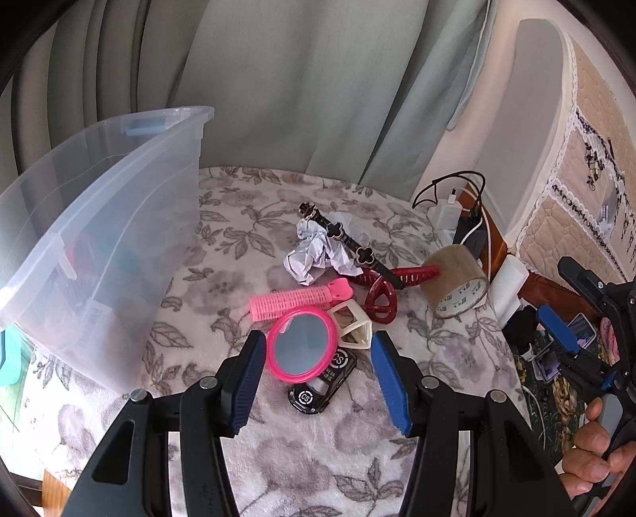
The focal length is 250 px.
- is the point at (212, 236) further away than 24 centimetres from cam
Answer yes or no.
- yes
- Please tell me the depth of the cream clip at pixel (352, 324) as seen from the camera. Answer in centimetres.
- roughly 20.4 centimetres
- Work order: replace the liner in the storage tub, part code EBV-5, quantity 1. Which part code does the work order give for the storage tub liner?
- EBV-5
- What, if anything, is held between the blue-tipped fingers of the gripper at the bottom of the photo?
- The gripper is not holding anything.
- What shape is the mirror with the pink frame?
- Round
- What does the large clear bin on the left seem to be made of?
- Clear plastic
